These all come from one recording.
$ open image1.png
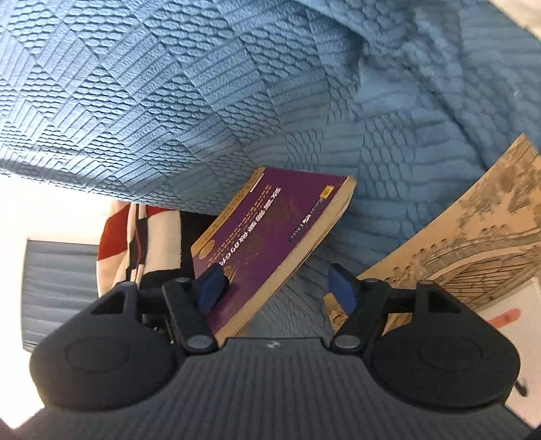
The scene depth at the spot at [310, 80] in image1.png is 22.1 centimetres.
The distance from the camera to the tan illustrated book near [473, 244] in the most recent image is 10.2 centimetres.
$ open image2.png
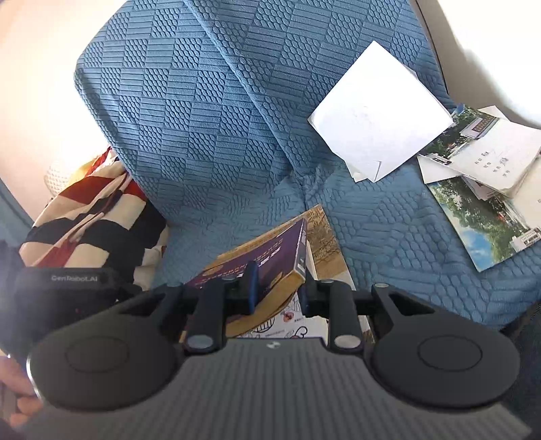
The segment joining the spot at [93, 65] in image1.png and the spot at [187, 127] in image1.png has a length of 13.4 centimetres.
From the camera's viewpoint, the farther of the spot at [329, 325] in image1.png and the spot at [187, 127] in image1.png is the spot at [187, 127] in image1.png.
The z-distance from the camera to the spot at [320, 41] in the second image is 35.6 centimetres.
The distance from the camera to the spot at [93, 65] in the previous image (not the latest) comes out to 16.9 centimetres.
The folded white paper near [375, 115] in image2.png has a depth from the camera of 35.6 centimetres.
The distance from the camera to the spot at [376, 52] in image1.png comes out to 16.7 centimetres.
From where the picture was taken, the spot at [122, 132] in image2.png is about 49.2 centimetres away.
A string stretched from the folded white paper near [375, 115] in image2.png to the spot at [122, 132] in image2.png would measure 53.4 centimetres.
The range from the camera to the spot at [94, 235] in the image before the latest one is 252.6 centimetres.
